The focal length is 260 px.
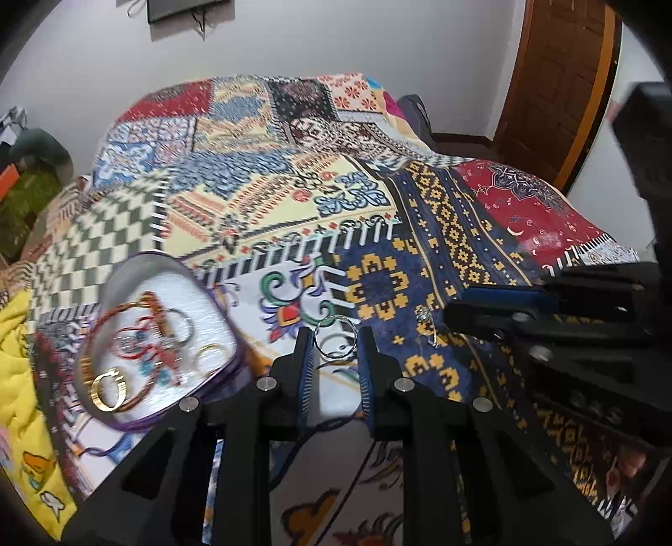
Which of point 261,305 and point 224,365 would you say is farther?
point 261,305

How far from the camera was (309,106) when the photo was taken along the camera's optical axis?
1.638 ft

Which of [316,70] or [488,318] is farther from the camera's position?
[316,70]

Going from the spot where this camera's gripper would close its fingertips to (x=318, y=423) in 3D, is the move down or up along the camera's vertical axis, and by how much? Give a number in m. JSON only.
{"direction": "down", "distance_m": 0.038}

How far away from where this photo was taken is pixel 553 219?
0.167 metres

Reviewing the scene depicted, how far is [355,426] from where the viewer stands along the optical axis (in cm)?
10.8

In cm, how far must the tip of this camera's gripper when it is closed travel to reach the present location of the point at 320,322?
2.0

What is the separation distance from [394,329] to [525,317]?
7.9 cm

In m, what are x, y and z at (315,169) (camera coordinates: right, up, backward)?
(-0.018, 0.086, -0.208)

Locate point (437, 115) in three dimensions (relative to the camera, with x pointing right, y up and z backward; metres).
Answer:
(0.714, 1.102, -1.489)

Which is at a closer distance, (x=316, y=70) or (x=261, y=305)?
(x=261, y=305)

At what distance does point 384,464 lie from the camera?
0.096 metres

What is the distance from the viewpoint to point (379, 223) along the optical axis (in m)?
0.170

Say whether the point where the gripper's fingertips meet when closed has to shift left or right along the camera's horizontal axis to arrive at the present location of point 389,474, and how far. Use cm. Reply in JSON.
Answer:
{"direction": "right", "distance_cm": 2.5}

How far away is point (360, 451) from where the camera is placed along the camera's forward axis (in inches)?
3.93

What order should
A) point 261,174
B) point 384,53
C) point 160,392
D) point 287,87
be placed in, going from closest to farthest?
1. point 160,392
2. point 261,174
3. point 287,87
4. point 384,53

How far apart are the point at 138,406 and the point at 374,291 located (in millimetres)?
149

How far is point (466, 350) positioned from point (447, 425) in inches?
3.57

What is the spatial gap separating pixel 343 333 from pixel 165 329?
9.8cm

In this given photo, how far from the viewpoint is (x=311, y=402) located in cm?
11.4

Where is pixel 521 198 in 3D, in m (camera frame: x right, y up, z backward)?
(0.174, 0.069, -0.191)

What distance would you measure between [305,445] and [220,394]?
4.5 cm

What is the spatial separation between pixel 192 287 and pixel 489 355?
0.589ft

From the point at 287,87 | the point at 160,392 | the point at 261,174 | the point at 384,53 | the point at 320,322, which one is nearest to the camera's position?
the point at 160,392

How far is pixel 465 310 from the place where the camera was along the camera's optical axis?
0.118m

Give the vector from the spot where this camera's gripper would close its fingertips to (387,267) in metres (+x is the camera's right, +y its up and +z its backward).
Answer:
(0.033, 0.037, -0.033)

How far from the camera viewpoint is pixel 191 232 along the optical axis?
0.521 feet
